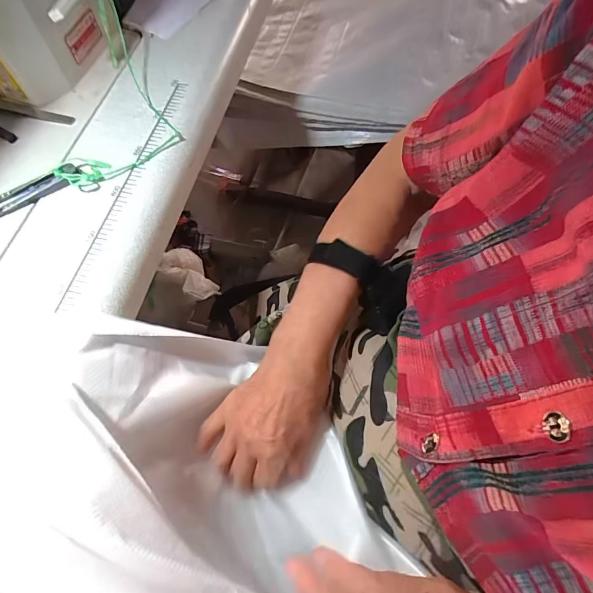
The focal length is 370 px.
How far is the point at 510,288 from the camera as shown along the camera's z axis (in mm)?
211

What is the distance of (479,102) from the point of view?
0.804ft

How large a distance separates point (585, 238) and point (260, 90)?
528 mm

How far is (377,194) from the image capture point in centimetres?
33.0

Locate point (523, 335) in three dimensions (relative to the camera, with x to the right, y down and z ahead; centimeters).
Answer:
(12.4, 2.1, 20.1)

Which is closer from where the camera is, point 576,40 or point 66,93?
point 576,40

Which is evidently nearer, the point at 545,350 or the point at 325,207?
the point at 545,350

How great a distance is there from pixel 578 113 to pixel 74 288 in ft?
1.119

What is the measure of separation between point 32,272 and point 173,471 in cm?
20.2

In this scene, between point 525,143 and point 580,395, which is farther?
point 525,143

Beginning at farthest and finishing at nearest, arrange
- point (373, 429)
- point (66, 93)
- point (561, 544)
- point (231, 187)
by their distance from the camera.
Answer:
point (231, 187)
point (66, 93)
point (373, 429)
point (561, 544)

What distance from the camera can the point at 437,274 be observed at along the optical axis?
0.248 m

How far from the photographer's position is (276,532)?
1.206ft

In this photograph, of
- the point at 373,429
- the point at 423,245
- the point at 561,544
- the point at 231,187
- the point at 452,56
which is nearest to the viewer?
the point at 561,544

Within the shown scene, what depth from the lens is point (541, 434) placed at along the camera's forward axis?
0.617 ft

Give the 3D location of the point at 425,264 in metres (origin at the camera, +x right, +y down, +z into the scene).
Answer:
(0.089, -0.022, 0.253)

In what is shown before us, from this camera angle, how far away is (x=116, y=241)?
1.022 feet

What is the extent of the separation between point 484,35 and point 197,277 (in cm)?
64.6

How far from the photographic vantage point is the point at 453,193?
0.259 meters

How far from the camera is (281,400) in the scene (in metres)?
0.313

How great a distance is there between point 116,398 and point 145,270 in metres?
0.106

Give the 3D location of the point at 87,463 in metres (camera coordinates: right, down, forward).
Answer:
(-0.133, 0.106, 0.238)

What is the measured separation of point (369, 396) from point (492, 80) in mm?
243
